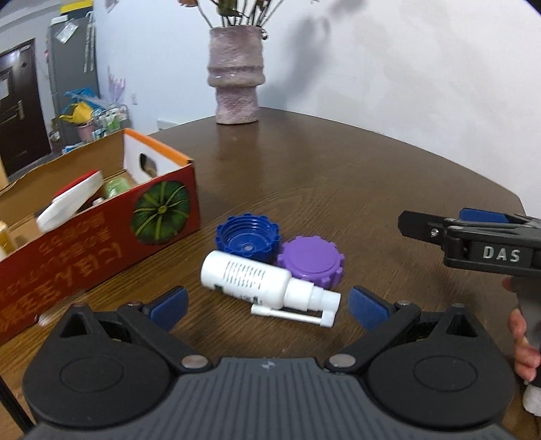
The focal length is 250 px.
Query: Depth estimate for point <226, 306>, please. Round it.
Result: Point <226, 306> sits about 17 cm away.
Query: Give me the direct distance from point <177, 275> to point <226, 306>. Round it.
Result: 5 cm
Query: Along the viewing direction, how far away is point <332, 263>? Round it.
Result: It's roughly 18 cm from the lens.
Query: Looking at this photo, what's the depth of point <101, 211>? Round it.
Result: 15 cm from the camera.
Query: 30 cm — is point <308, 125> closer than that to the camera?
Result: no
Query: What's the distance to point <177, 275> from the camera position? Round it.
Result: It's roughly 19 cm from the lens.
